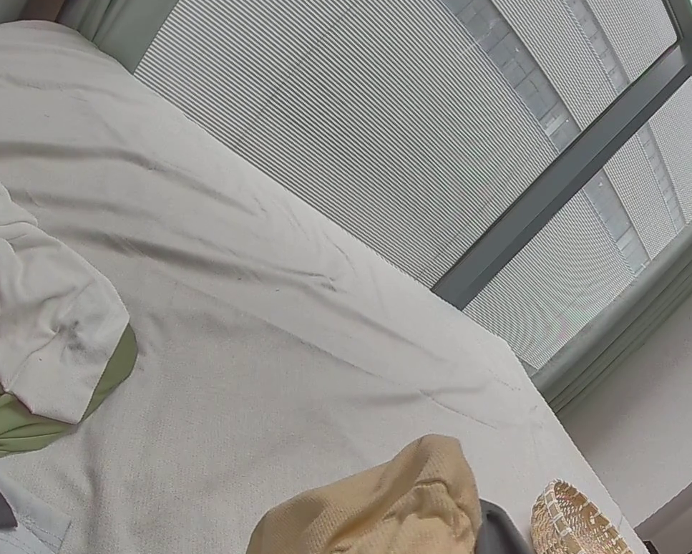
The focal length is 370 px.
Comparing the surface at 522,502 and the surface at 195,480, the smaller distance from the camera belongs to the surface at 195,480.
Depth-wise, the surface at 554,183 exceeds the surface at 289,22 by 279 millimeters.
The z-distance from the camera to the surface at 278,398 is 419 millimeters.
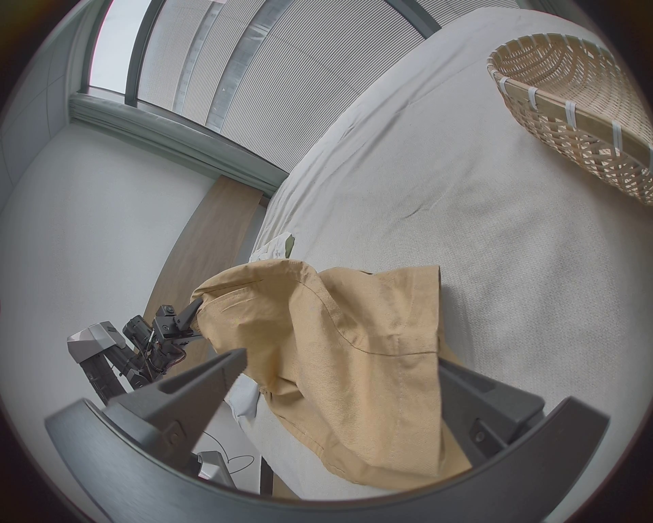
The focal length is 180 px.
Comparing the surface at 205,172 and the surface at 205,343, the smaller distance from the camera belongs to the surface at 205,343.
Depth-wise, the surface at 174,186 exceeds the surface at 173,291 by 243 millimeters.
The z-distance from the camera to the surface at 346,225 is 335 millimeters.
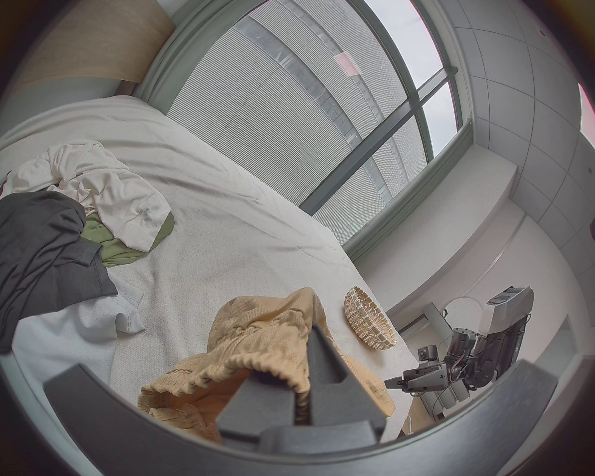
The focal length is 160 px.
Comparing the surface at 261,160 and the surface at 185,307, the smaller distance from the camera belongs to the surface at 185,307.
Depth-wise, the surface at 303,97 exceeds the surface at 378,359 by 473 millimeters.
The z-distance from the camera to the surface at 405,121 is 1110 millimeters.
